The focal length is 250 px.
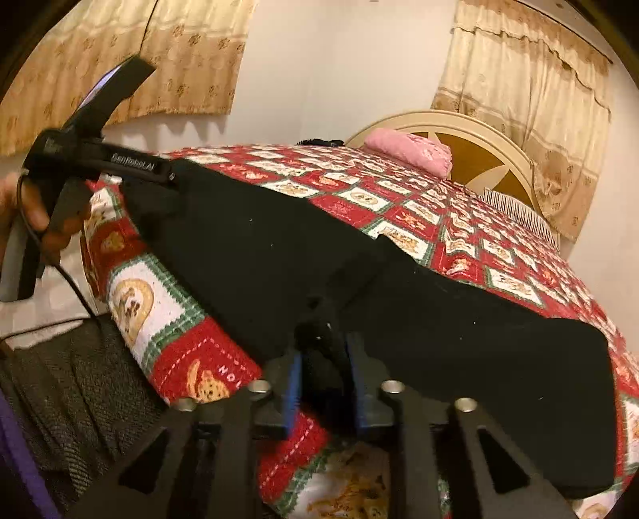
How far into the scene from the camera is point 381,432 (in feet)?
0.189

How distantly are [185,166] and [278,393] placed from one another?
12.46 inches

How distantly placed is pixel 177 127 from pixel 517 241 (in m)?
1.721

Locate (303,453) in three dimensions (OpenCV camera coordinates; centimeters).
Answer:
(-0.8, 7.4, 8.2)

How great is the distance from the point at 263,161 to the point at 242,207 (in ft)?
1.134

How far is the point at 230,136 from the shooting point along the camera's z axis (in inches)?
56.38

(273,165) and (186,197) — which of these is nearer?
(186,197)

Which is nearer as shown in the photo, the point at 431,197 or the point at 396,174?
the point at 431,197

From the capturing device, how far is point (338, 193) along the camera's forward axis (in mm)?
391

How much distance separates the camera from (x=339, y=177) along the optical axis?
19.27 inches

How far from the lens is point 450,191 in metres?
0.940

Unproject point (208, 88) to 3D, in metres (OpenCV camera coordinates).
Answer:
(-0.664, -1.085, 1.006)

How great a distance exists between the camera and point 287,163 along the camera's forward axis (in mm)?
531

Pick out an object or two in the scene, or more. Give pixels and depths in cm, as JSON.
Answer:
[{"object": "pants", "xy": [280, 248], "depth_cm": 17.9}, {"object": "cream headboard", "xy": [479, 124], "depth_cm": 121.7}]

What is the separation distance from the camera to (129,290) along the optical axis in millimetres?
126

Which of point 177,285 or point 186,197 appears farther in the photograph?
point 186,197

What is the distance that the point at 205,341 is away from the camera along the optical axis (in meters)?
0.115

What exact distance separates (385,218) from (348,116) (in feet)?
6.151
